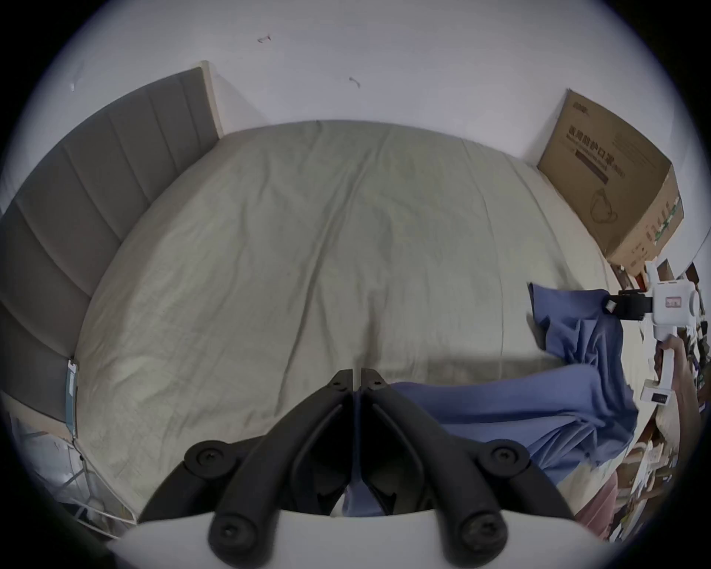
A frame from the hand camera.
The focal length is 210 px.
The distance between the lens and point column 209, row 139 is 56 centimetres.
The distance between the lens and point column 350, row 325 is 23 centimetres.
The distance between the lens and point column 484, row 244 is 31 centimetres.
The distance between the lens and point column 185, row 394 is 17 centimetres.
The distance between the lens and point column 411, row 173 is 42 centimetres.
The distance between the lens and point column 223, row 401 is 17 centimetres.
